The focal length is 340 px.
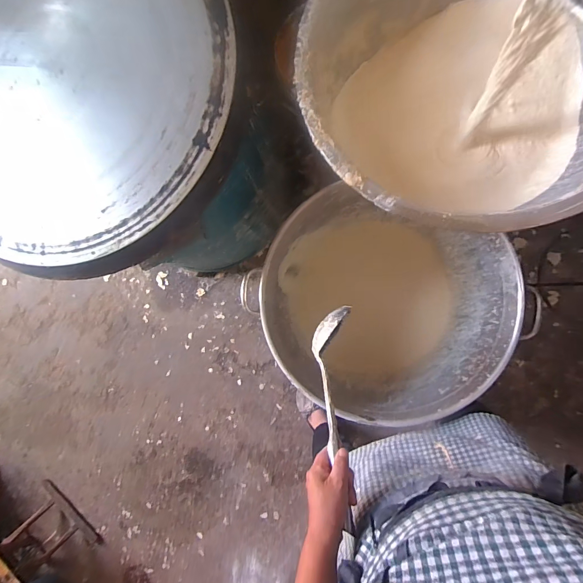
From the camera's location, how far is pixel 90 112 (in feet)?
1.807

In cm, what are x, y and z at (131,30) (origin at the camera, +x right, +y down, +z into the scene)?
(-25.0, -40.9, 53.5)

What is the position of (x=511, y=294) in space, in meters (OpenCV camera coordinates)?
(0.438, 0.005, 0.679)

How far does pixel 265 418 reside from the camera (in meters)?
1.243

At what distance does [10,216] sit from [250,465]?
107.1cm

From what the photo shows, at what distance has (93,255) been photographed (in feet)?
1.847

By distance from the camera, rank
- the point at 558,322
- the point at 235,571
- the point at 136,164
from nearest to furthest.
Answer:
the point at 136,164 < the point at 558,322 < the point at 235,571

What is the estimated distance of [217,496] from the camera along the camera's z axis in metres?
1.278

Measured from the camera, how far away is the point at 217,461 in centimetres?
127.1

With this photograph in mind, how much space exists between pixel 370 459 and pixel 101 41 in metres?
0.844

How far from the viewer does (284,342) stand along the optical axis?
2.737 ft

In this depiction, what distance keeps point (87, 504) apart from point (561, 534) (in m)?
1.614

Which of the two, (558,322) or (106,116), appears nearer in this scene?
(106,116)

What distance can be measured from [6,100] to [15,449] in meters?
1.440

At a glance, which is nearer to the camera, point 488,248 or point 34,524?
point 488,248

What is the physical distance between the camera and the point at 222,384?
1279 mm

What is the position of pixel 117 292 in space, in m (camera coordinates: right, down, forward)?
(-0.698, 0.005, 1.369)

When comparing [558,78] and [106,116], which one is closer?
[106,116]

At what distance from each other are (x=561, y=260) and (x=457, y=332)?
512 mm

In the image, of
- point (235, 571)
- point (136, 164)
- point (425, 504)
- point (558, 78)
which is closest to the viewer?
point (425, 504)

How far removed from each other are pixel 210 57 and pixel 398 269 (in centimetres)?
85.9

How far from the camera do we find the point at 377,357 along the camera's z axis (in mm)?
1210

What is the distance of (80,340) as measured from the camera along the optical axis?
4.458ft
